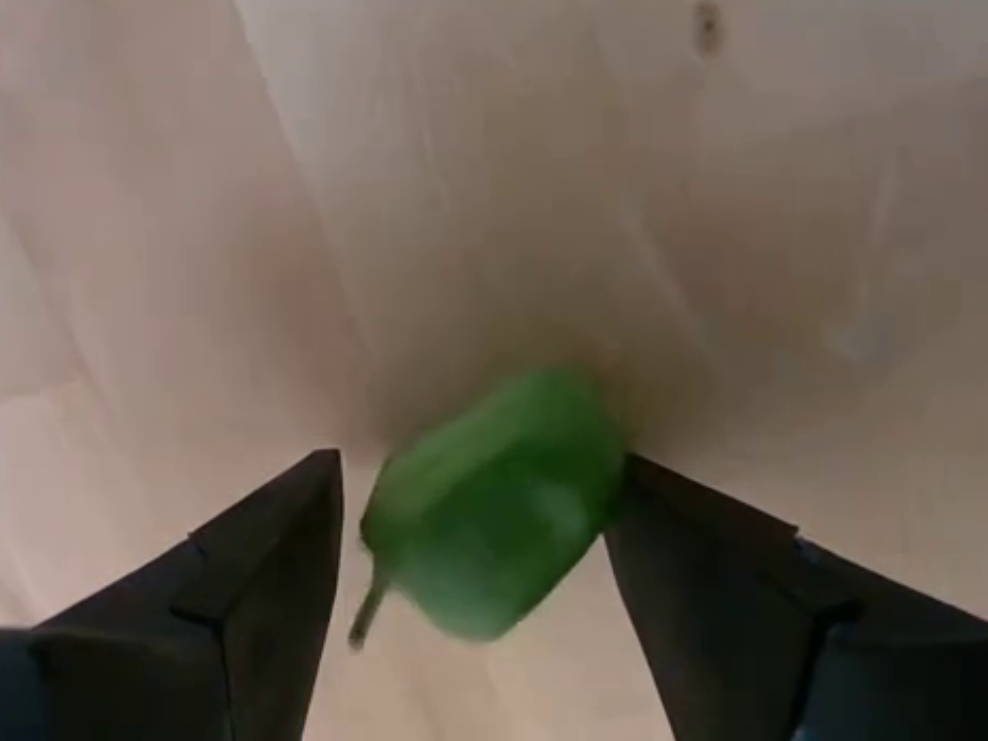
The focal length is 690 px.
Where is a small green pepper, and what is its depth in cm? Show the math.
Location: (490, 497)
Edge pixels: (420, 439), (537, 604)
Span in the image = sqrt((537 - 420)^2 + (604 - 439)^2) = 202 px
True span ≈ 2.8 cm
Depth = focal length * true span / span in the image = 690 * 2.8 / 202 = 9.6 cm
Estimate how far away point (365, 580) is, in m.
0.12
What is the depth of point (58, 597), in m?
0.14
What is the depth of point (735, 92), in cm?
8.6
